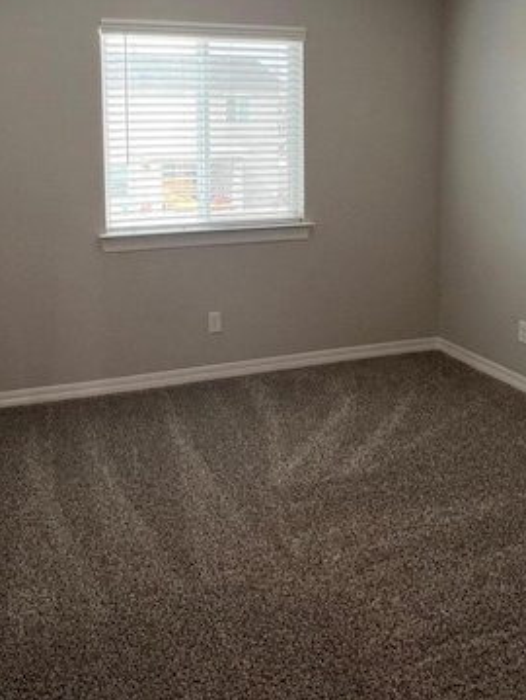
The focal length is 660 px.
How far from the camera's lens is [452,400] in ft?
12.3

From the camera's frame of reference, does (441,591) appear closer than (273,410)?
Yes

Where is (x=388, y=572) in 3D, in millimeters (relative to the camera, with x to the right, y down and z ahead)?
(397, 676, 2429)

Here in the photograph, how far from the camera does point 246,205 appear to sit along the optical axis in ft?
12.4

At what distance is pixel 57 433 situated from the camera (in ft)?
10.7

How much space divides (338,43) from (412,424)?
2163 mm

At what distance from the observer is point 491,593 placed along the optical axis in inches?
92.3

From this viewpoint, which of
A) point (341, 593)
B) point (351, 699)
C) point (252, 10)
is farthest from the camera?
point (252, 10)

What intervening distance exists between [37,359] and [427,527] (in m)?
2.08

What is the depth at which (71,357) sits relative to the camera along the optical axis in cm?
362

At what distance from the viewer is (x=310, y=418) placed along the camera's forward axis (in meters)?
3.50

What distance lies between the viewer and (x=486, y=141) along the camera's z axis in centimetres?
377

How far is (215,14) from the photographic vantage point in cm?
333

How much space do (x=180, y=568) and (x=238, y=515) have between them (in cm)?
36

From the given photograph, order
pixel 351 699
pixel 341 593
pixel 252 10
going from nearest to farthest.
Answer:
pixel 351 699 → pixel 341 593 → pixel 252 10

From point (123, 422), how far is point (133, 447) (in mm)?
277

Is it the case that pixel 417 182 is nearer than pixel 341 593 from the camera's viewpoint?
No

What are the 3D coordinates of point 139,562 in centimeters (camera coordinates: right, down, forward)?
(-43, 67, 242)

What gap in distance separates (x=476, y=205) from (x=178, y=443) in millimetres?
2241

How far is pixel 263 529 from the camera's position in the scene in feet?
8.61

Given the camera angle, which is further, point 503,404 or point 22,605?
point 503,404

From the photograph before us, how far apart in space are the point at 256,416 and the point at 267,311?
75cm

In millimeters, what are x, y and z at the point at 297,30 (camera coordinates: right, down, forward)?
(204, -1859, 3528)
